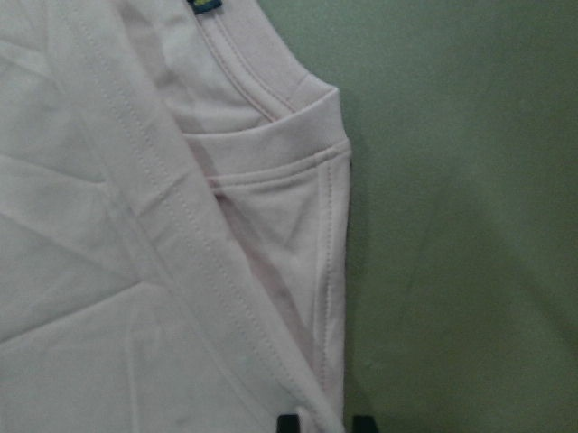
Query: Depth reading at the point at (331, 158)?
A) 0.15 meters
B) 0.22 meters
Result: A) 0.15 meters
Query: Length of the straight line joining the point at (305, 119) and the point at (266, 307)?
A) 0.04 meters
B) 0.12 meters
C) 0.07 meters
Result: C) 0.07 meters
Query: what is distance of the point at (478, 42) to the camera
A) 0.26 meters
B) 0.15 meters
C) 0.09 meters
D) 0.45 meters
Result: B) 0.15 meters
